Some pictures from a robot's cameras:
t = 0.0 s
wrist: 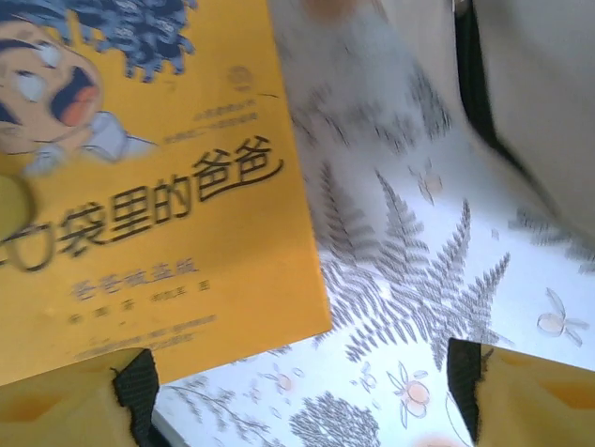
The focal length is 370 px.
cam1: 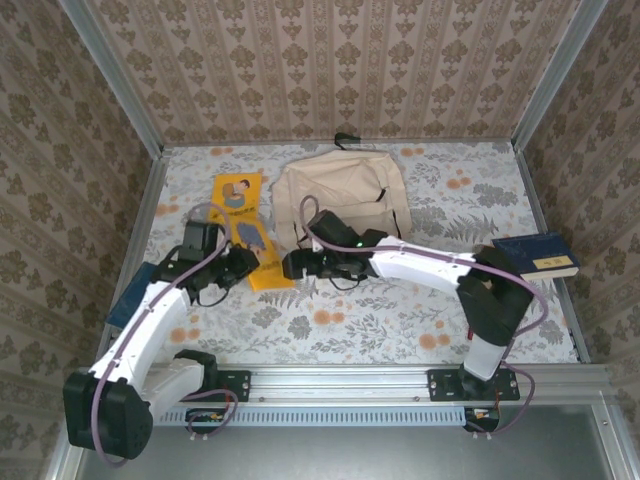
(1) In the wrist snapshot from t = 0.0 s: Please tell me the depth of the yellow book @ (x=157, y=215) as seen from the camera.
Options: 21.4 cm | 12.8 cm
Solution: 12.8 cm
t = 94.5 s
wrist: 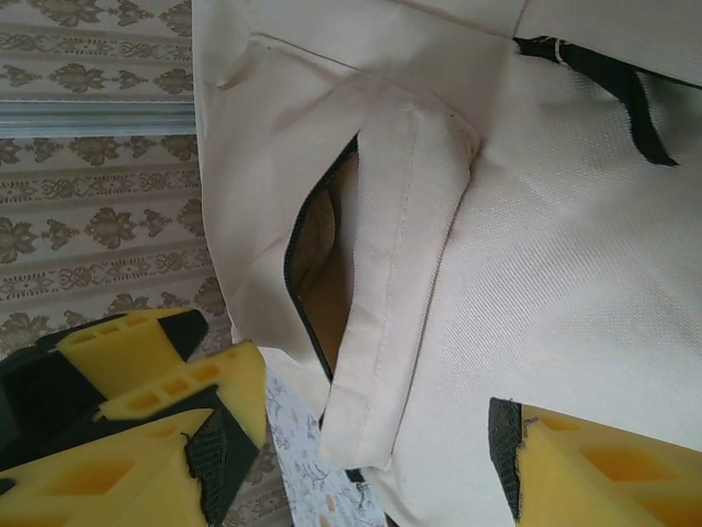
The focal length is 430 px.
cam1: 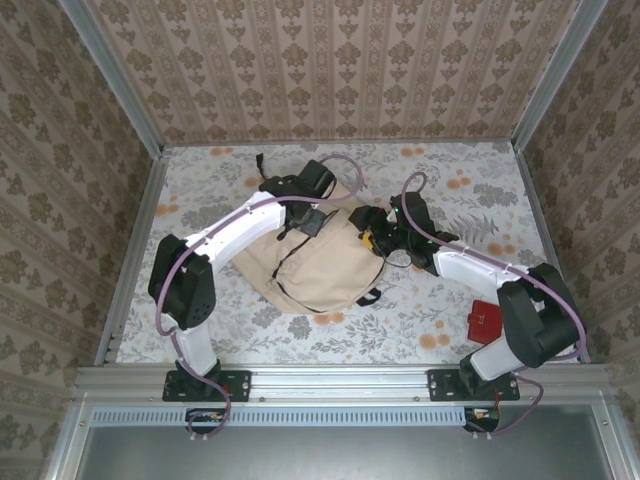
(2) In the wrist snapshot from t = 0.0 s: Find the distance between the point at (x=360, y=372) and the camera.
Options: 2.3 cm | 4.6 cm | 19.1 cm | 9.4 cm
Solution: 19.1 cm
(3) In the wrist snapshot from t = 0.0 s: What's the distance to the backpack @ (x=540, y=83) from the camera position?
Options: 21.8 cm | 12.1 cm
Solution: 12.1 cm
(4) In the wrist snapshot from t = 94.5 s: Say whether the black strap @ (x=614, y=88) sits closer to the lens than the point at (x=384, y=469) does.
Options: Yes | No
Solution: Yes
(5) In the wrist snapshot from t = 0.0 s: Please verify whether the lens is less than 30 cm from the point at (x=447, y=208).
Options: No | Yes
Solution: Yes
